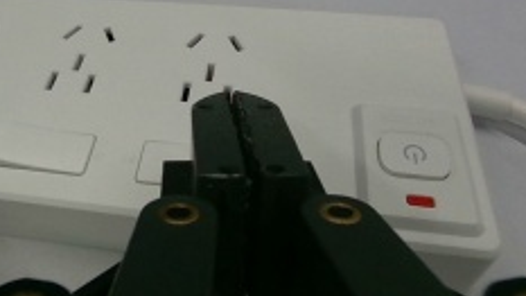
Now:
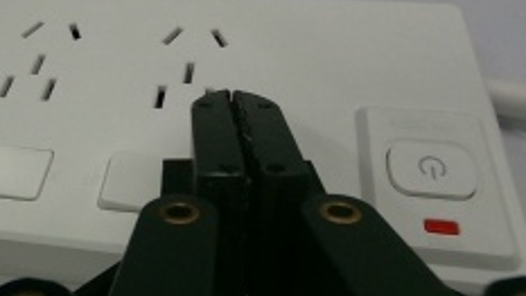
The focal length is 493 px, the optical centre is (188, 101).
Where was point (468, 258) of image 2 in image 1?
[440, 226]
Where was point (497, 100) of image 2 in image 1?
[473, 102]
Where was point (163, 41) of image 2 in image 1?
[187, 45]
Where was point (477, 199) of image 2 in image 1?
[451, 180]
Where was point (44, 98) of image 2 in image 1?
[85, 91]
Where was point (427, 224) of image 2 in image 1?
[409, 199]
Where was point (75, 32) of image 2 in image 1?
[110, 35]
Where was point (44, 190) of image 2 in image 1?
[89, 168]
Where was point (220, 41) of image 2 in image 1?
[236, 46]
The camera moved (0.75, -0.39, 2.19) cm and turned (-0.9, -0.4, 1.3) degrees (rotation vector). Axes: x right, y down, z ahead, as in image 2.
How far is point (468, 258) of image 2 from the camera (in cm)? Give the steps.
Match in image 1: (440, 226)
Lens distortion: small
Without the rotation = (440, 226) rotated by (0.9, 0.4, -1.3) degrees = (446, 212)
Shift in y = 212 - 258 = -46 px
Pixels from centre = 212 - 101 = 111 px
Depth = (focal length * move down - pixels from centre * move ahead) / shift = (493 * (-0.39) - 111 * 2.19) / (-46) = (-192.27 - 243.09) / (-46) = -435.36 / (-46) = 9.5 cm
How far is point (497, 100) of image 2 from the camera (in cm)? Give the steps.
Match in image 1: (473, 102)
Lens distortion: small
Without the rotation = (473, 102) rotated by (0.9, 0.4, -1.3) degrees = (478, 88)
Shift in x = 478 - 497 = -19 px
Pixels from centre = 478 - 188 = 290 px
Depth = (focal length * move right - pixels from centre * move ahead) / shift = (493 * 0.75 - 290 * 2.19) / (-19) = (369.75 - 635.1) / (-19) = -265.35 / (-19) = 14.0 cm
